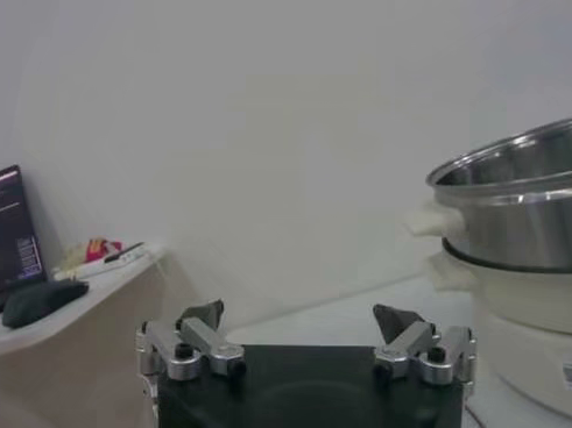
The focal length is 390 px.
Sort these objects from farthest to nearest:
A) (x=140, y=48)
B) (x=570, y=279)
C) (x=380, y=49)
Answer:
1. (x=140, y=48)
2. (x=380, y=49)
3. (x=570, y=279)

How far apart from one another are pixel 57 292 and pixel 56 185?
357mm

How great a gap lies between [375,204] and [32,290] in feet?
1.779

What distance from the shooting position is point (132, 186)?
29.39 inches

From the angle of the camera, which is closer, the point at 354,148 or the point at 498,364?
the point at 498,364

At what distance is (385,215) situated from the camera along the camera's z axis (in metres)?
0.691

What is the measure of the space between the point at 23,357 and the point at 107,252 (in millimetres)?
376

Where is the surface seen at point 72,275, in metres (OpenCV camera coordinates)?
(-0.382, 0.109, 0.679)

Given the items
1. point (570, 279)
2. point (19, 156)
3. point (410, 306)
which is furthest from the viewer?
point (19, 156)

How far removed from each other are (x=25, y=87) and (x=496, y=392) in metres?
0.911

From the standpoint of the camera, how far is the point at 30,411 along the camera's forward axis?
33.93 inches

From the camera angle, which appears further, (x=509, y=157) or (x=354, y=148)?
(x=354, y=148)

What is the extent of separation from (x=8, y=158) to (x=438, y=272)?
0.837 meters

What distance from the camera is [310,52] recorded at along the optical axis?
26.20 inches

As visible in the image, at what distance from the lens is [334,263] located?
2.348 ft

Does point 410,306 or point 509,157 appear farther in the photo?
point 410,306

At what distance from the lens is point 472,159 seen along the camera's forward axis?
47.1cm

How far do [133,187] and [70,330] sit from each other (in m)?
0.354

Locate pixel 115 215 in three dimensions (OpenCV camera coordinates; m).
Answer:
(-0.339, 0.004, 0.761)

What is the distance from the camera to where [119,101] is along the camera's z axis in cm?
72.5

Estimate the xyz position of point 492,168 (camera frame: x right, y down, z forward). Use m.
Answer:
(0.253, -0.056, 0.472)

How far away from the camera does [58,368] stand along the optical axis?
83.4cm

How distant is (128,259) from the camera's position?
0.676 m
